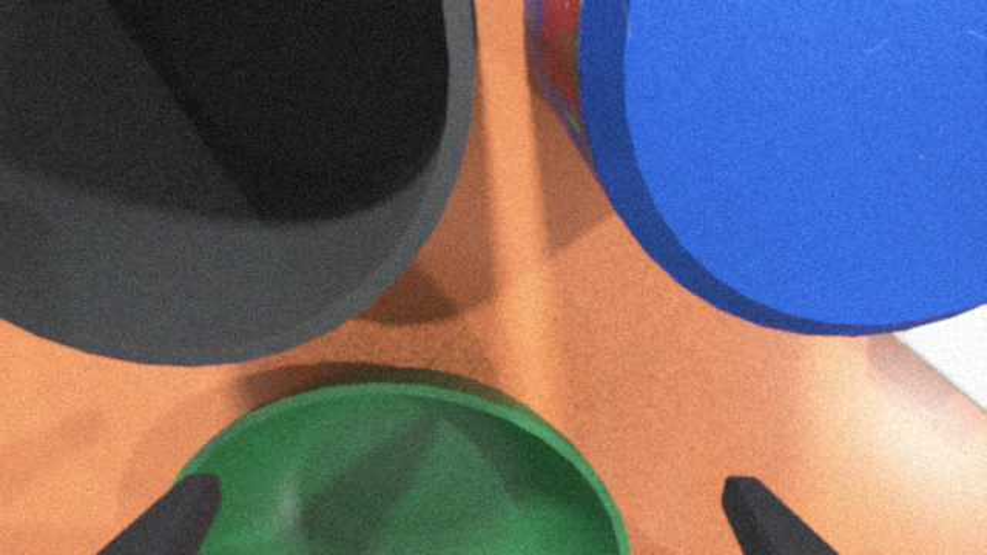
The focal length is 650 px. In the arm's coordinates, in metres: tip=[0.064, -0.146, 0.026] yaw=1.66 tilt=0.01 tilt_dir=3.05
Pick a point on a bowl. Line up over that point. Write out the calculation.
Bowl: at (403, 474)
Going straight down, the gripper lands at: (476, 270)
Offset right in the image: about -0.024 m
Offset up in the image: about -0.073 m
Image right, in the arm's axes = (cos(yaw), sin(yaw)) = (cos(1.66), sin(1.66)) = (-0.089, 0.996)
Image up, in the arm's axes = (-sin(yaw), cos(yaw)) = (-0.996, -0.089)
Move = offset right * image right + offset up * image up = -0.024 * (-0.089, 0.996) + (-0.073) * (-0.996, -0.089) = (0.075, -0.017) m
New position = tip + move = (0.064, -0.146) + (0.075, -0.017) = (0.139, -0.163) m
Distance to move = sqrt(0.075^2 + (-0.017)^2) = 0.077 m
Lined up before moving (within 0.02 m)? 0.077 >= 0.02, so no
